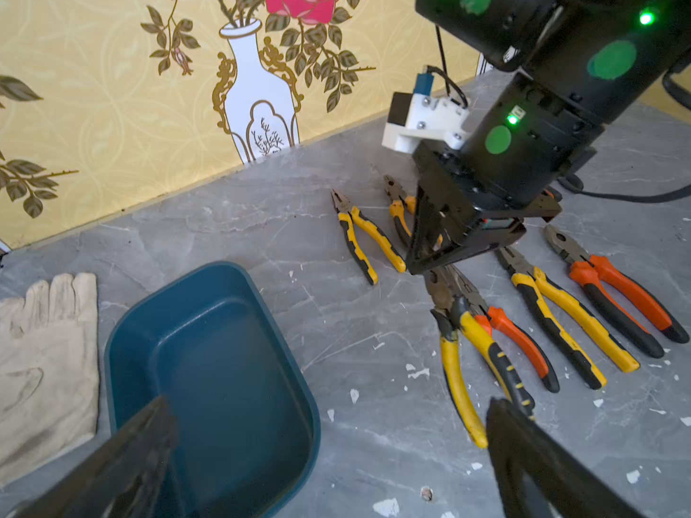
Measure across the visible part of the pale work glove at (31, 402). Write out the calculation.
Physical size ≈ 24.7 cm
Opposite edges: (28, 474), (38, 281)
Size in the image = √((38 − 28)² + (474 − 281)²) = 193 px
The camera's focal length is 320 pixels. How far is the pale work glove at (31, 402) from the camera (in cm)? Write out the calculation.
Distance = focal length × physical size ÷ size in the image = 320 × 24.7 ÷ 193 = 41.0 cm
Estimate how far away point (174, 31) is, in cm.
46.0
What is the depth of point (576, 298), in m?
0.351
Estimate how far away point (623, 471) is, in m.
0.269
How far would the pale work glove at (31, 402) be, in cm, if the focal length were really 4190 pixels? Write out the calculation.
Distance = focal length × physical size ÷ size in the image = 4190 × 24.7 ÷ 193 = 536.2 cm
